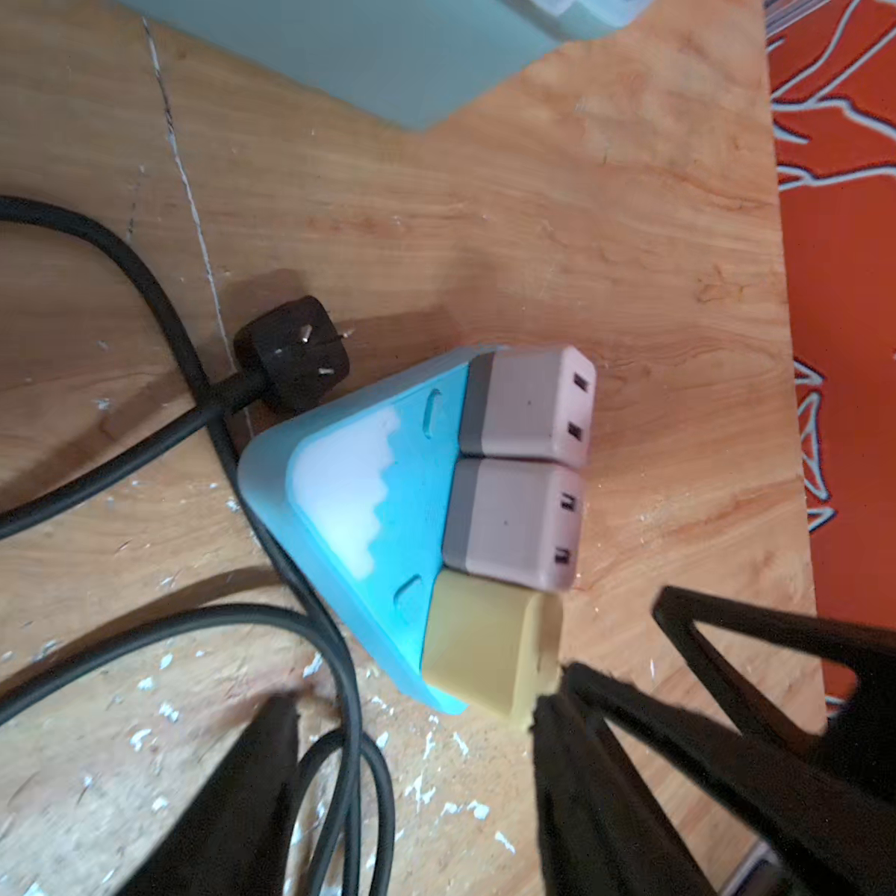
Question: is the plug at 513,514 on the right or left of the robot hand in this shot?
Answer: right

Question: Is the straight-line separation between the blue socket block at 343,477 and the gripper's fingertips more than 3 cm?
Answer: yes

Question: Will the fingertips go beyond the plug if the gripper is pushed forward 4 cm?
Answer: no

